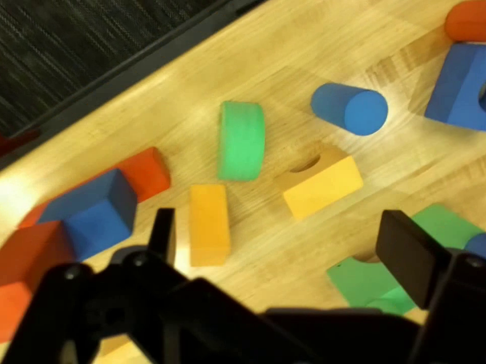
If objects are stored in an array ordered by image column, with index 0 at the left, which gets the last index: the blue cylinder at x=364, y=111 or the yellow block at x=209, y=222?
the blue cylinder

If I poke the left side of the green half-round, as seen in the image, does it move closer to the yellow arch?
yes

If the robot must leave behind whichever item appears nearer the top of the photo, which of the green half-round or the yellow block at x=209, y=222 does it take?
the yellow block

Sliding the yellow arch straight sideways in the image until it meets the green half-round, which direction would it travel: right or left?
left

